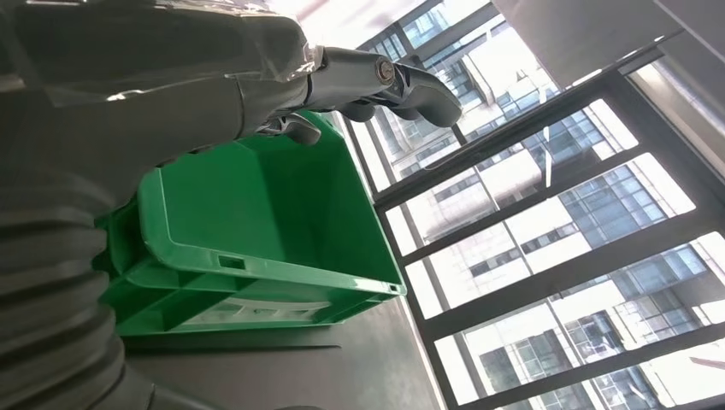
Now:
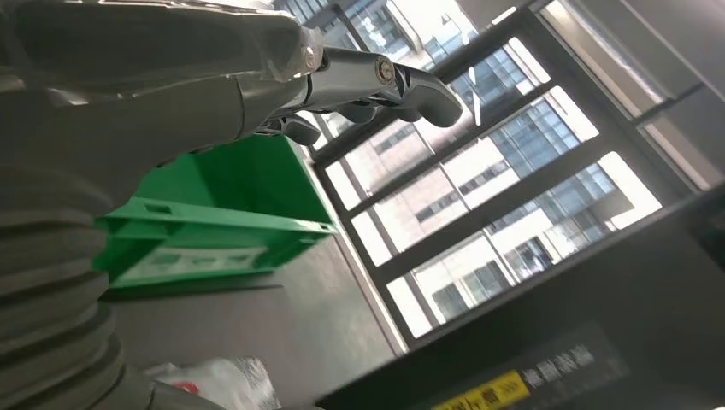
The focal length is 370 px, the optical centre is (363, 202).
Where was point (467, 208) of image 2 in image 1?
[530, 271]
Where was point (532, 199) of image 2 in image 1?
[607, 273]
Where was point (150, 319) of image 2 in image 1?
[202, 374]
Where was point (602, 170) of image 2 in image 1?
[690, 247]
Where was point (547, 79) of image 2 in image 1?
[632, 144]
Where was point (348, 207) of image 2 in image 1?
[403, 254]
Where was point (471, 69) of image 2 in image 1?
[546, 128]
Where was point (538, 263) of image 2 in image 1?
[605, 342]
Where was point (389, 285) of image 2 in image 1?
[437, 342]
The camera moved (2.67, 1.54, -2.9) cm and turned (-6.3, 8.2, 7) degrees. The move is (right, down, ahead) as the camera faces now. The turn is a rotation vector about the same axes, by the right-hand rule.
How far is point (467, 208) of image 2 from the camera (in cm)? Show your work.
Match in image 1: (530, 271)
Lens distortion: small
With the camera's turn undone = (530, 271) rotated by (6.3, -8.2, -7) degrees = (473, 211)
Shift in x = 473 - 467 = 6 px, too small to triangulate
Estimated depth ≈ 268.0 cm
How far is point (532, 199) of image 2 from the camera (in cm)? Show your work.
Match in image 1: (607, 273)
Lens distortion: small
With the camera's turn undone = (607, 273) rotated by (6.3, -8.2, -7) degrees = (539, 203)
Shift in x = 539 - 532 = 7 px, too small to triangulate
Estimated depth ≈ 256.3 cm
